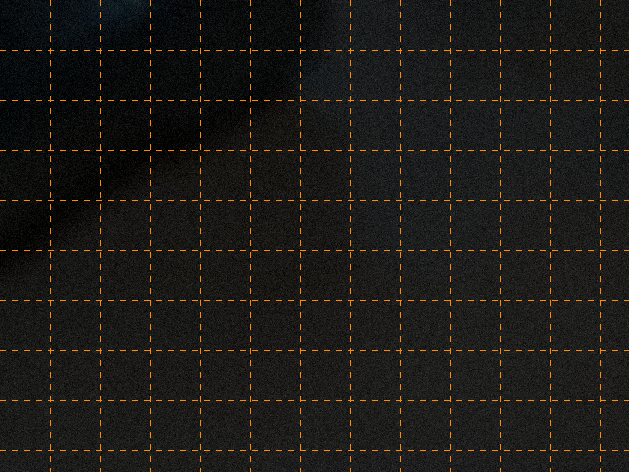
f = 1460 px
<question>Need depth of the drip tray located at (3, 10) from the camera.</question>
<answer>The depth at the drip tray located at (3, 10) is 43.2 cm.</answer>
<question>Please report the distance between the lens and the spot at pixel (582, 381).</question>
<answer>The distance from the camera to the spot at pixel (582, 381) is 42.6 cm.</answer>
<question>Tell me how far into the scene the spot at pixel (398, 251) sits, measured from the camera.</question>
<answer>The depth at the spot at pixel (398, 251) is 45.8 cm.</answer>
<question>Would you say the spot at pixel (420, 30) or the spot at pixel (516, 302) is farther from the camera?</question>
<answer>In this photo, of the spot at pixel (420, 30) and the spot at pixel (516, 302), the more distant one is the spot at pixel (420, 30).</answer>
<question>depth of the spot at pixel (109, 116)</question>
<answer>From the lens, the spot at pixel (109, 116) is about 43.3 cm away.</answer>
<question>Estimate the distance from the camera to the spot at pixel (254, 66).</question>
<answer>The distance between the lens and the spot at pixel (254, 66) is 47.7 cm.</answer>
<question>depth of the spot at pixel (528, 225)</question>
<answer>The depth of the spot at pixel (528, 225) is 47.0 cm.</answer>
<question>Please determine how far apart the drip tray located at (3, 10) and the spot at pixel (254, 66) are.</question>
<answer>A straight line from the drip tray located at (3, 10) to the spot at pixel (254, 66) would be 8.2 cm long.</answer>
